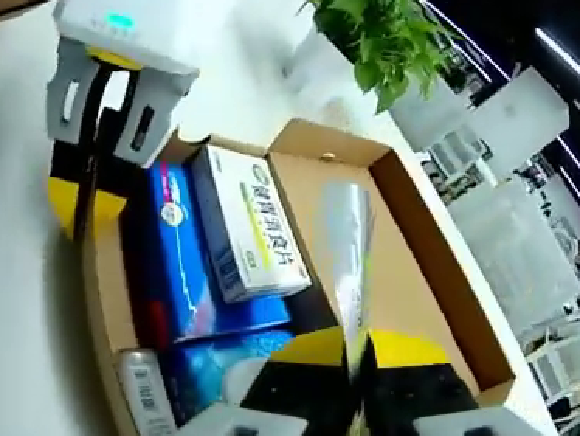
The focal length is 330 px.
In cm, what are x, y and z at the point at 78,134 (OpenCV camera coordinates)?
(-12.1, -4.2, 15.2)

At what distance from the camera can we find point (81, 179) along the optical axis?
6.59 inches

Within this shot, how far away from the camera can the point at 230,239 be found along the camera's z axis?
0.700ft

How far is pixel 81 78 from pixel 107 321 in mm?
160

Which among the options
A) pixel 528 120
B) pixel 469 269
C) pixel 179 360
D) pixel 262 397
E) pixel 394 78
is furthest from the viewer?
pixel 528 120

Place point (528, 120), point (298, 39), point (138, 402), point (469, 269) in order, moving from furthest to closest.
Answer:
point (528, 120), point (298, 39), point (469, 269), point (138, 402)

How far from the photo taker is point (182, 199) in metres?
0.239

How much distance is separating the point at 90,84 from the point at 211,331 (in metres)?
0.163

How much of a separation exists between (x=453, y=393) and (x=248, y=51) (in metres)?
0.681

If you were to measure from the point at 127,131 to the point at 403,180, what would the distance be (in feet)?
0.962

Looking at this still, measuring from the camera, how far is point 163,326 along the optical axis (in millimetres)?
199

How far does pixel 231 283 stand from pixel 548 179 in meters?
5.744

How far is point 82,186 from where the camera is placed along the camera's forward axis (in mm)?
174

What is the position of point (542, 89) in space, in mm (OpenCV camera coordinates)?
(4045, -2043, 3853)

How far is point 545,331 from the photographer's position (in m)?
1.934

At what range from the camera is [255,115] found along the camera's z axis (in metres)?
0.498

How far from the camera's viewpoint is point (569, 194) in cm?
384.0

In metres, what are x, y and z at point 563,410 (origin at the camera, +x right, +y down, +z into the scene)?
(2.497, 2.035, 1.931)

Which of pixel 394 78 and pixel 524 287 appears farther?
pixel 524 287

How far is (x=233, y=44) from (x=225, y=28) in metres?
0.060

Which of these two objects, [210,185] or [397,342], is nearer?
[397,342]

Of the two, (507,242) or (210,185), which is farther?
(507,242)

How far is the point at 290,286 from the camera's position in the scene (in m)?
0.227
